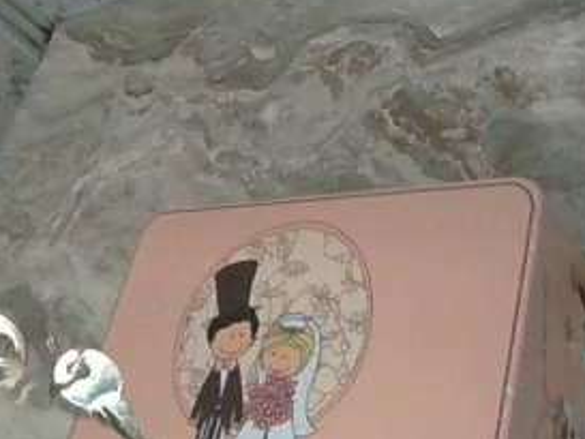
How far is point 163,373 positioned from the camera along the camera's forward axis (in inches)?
17.31

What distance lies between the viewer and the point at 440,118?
53.8 cm

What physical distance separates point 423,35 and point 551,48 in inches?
3.72

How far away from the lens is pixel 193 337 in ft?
1.446

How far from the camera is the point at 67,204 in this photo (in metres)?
0.732

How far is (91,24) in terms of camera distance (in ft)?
2.874

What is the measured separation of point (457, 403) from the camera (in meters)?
0.341

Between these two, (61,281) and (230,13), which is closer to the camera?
(61,281)

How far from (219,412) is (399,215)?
5.03 inches

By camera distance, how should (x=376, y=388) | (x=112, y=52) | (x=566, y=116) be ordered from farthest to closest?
(x=112, y=52), (x=566, y=116), (x=376, y=388)

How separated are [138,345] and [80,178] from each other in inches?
12.41

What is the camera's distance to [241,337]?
1.384ft

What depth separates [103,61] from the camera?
2.698 ft

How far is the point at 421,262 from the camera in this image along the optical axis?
0.385 m

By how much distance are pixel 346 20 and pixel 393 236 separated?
28.3 centimetres

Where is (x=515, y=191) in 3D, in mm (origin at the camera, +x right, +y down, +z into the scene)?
(94, -12, 376)

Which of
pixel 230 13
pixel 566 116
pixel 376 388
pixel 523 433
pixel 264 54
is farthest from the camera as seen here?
pixel 230 13

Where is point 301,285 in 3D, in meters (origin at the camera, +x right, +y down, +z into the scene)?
(0.003, 0.033, 0.417)

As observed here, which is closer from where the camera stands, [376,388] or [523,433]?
[523,433]

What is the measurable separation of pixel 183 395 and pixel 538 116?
254mm

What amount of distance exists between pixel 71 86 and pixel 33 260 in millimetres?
207

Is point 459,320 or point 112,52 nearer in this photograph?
point 459,320

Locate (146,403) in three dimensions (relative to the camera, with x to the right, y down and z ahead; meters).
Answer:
(-0.077, 0.097, 0.436)
